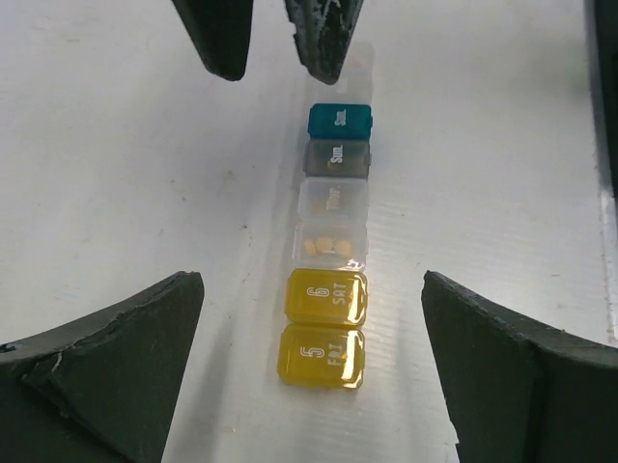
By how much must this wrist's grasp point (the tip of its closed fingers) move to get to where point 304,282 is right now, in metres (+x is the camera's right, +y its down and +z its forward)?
(-0.003, 0.006, 0.048)

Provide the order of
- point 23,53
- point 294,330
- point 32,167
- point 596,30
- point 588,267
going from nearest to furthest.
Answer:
point 294,330 → point 588,267 → point 32,167 → point 596,30 → point 23,53

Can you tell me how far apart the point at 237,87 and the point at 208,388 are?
213mm

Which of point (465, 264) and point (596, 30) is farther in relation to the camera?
point (596, 30)

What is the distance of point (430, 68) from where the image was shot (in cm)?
28.4

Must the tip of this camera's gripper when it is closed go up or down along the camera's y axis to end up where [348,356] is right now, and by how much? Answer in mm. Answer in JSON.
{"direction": "down", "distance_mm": 40}

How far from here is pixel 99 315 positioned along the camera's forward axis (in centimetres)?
9.8

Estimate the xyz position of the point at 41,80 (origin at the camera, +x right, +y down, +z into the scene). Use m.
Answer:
(-0.218, -0.126, 0.304)

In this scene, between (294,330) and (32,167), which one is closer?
(294,330)

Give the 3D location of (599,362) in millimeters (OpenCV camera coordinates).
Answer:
(49, 21, 63)

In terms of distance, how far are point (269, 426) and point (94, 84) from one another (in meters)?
0.286

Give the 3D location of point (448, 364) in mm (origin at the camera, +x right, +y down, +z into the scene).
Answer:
(44, 41, 119)

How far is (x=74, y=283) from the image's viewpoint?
231 millimetres

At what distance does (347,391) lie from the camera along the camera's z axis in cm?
19.7

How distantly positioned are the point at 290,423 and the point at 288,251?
3.73 inches

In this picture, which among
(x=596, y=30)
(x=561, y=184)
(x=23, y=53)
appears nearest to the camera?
(x=561, y=184)

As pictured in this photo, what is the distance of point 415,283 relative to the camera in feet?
0.715

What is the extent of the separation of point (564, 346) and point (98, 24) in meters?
0.403

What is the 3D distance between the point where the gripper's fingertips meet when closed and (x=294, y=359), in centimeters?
5.4

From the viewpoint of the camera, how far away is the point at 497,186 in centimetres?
24.0

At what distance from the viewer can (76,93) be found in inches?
11.66

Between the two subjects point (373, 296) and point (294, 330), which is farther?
point (373, 296)

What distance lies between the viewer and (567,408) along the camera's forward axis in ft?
0.206

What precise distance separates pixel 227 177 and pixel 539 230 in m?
0.199

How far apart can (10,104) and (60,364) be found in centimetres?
32.1

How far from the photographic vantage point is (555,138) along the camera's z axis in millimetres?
252

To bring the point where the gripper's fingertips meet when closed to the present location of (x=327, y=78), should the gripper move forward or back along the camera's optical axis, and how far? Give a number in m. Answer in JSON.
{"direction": "back", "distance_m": 0.047}
